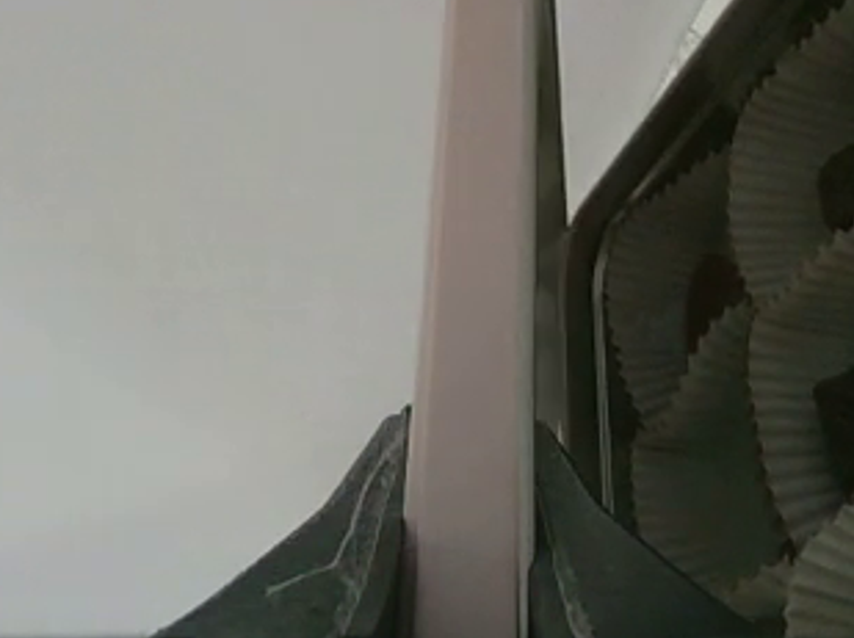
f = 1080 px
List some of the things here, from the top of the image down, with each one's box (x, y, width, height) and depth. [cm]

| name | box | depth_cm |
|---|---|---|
| white paper candy cup | [605, 152, 127, 271] | 30.7 |
| dark chocolate candy | [683, 251, 63, 100] | 28.6 |
| white paper candy cup | [633, 307, 152, 284] | 27.9 |

